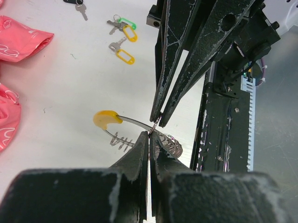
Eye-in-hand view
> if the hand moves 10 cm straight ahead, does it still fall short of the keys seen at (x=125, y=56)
Yep
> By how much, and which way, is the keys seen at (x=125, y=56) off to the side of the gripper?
Left: 5.6 cm
